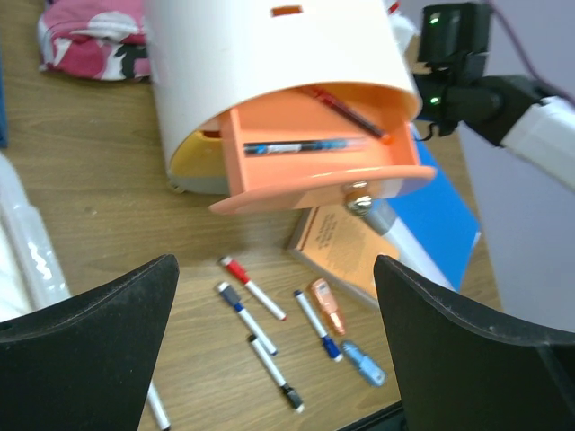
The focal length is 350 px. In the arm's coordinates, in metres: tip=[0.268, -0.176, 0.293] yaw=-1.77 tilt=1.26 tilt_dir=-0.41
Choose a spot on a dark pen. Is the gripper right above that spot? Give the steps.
Dark pen: pixel (296, 147)
Spot straight below the gripper: (142, 307)
Offset right in the image ≈ 0.066 m
Offset up in the image ≈ 0.116 m
Image right, in the arm's axes = (cos(yaw), sin(yaw)) = (cos(-1.77), sin(-1.77)) = (-0.198, -0.980)
Image up, in the arm's axes = (-sin(yaw), cos(yaw)) = (0.980, -0.198)
Move = offset right × image right + offset up × image up = 0.066 × (-0.198, -0.980) + 0.116 × (0.980, -0.198) = (0.101, -0.088) m
Goal = tip + move = (0.268, -0.176) + (0.101, -0.088) = (0.369, -0.264) m
Length of the move = √(0.101² + (-0.088)²) = 0.134 m
Lined up (within 0.02 m)? 0.134 ≥ 0.02, so no
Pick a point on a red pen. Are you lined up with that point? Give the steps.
Red pen: pixel (345, 108)
Spot straight below the gripper: (142, 307)
Offset right in the image ≈ 0.118 m
Offset up in the image ≈ 0.172 m
Image right, in the arm's axes = (cos(yaw), sin(yaw)) = (cos(-1.77), sin(-1.77)) = (-0.198, -0.980)
Image up, in the arm's axes = (-sin(yaw), cos(yaw)) = (0.980, -0.198)
Move = offset right × image right + offset up × image up = 0.118 × (-0.198, -0.980) + 0.172 × (0.980, -0.198) = (0.145, -0.150) m
Goal = tip + move = (0.268, -0.176) + (0.145, -0.150) = (0.413, -0.326) m
Length of the move = √(0.145² + (-0.150)²) = 0.209 m
Lined up (within 0.02 m)? 0.209 ≥ 0.02, so no
